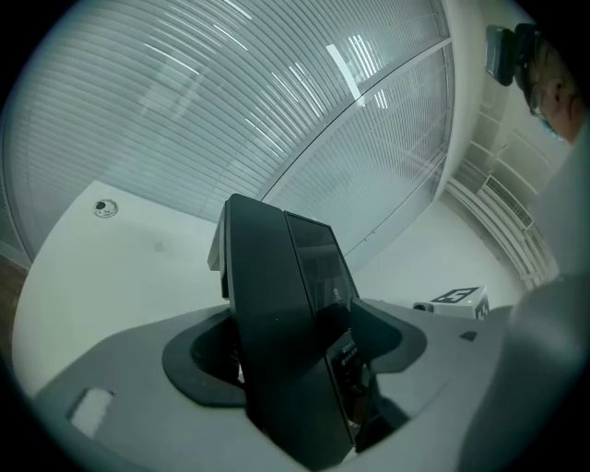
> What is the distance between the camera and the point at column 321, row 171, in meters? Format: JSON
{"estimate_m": 0.56}
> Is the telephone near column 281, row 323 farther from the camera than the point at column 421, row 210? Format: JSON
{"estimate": false}
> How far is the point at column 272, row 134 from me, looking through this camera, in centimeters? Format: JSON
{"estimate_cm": 37}
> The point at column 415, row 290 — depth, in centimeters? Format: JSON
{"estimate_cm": 164}
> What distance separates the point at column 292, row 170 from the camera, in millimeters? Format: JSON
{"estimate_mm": 450}
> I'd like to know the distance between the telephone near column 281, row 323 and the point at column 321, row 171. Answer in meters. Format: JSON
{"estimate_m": 0.59}
